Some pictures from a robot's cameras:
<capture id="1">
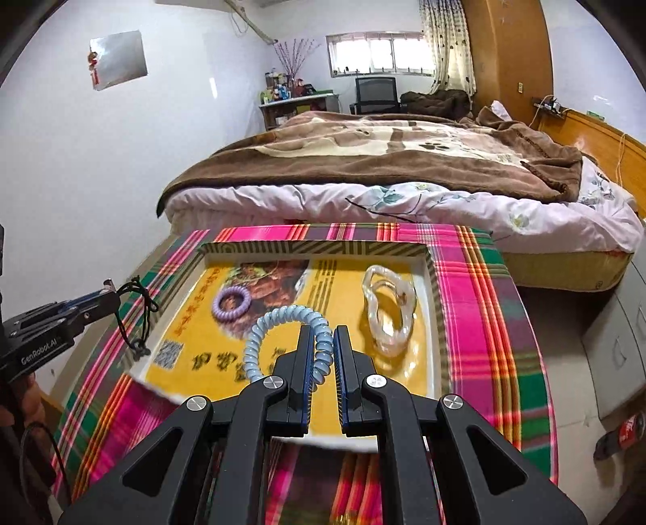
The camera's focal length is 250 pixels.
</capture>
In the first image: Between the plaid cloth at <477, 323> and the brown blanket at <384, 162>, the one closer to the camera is the plaid cloth.
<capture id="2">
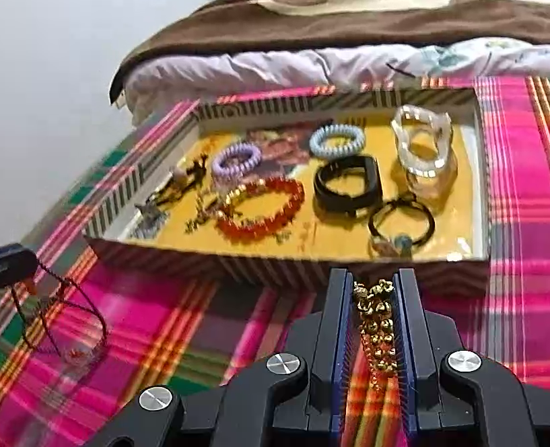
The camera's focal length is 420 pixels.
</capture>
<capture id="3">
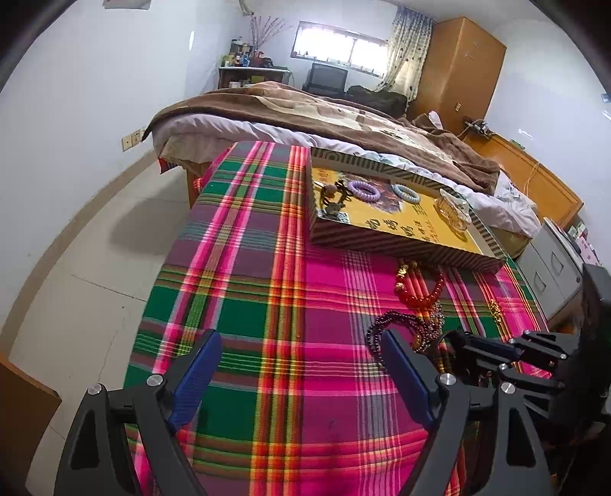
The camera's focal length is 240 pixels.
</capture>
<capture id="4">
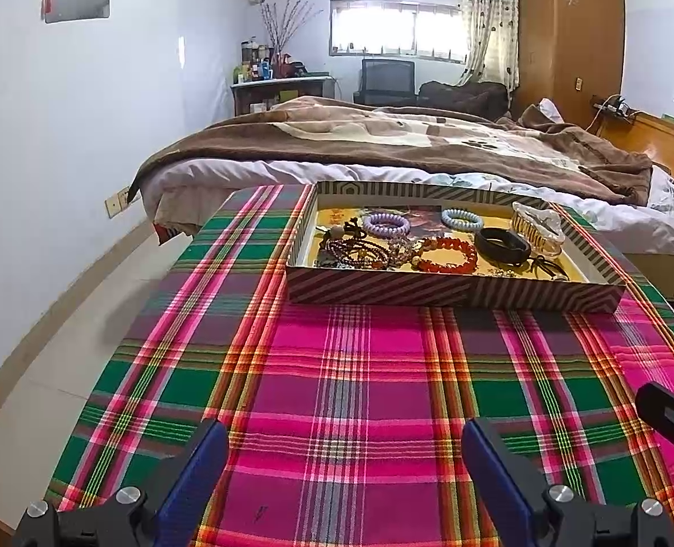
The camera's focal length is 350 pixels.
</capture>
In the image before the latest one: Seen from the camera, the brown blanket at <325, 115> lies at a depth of 98.8 cm.
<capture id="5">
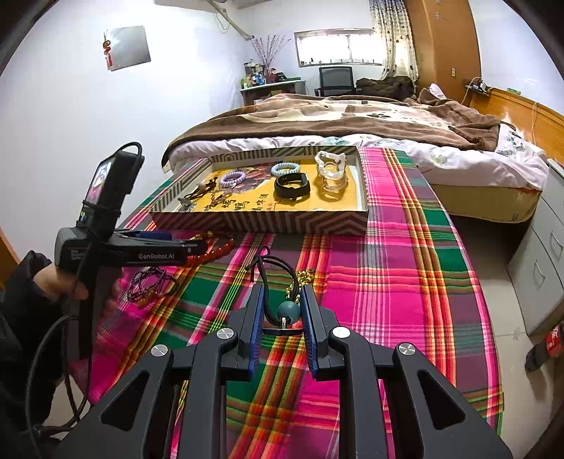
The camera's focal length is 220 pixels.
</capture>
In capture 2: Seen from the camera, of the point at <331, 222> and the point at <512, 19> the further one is the point at <512, 19>.
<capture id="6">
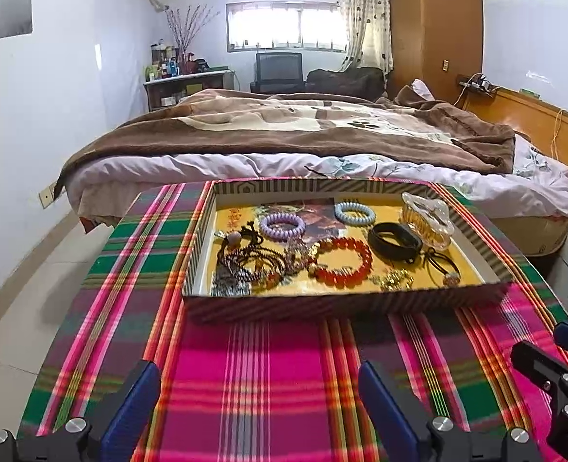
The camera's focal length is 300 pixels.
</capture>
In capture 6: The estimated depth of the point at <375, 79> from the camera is 240.0 cm.
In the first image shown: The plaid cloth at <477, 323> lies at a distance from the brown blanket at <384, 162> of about 67.2 cm.
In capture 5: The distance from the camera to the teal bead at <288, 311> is 10.9 cm.
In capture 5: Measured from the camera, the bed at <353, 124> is 83.1 cm away.
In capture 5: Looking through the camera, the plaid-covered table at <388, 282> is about 18.6 cm away.
